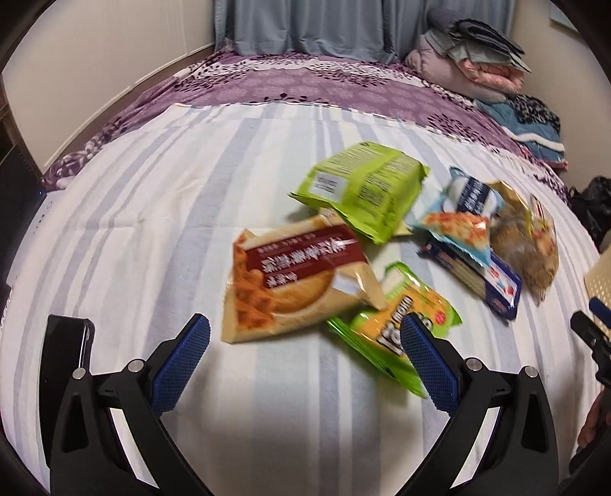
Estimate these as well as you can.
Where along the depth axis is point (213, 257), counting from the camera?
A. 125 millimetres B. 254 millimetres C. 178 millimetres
C
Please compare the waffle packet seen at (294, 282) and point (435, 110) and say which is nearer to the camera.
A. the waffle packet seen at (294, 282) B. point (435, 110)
A
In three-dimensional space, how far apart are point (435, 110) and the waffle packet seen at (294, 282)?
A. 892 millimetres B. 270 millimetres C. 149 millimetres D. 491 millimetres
A
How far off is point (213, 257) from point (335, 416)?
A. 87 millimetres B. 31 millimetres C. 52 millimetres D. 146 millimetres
D
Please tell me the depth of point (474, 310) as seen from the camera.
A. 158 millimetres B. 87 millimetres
A
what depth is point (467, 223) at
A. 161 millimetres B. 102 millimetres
A
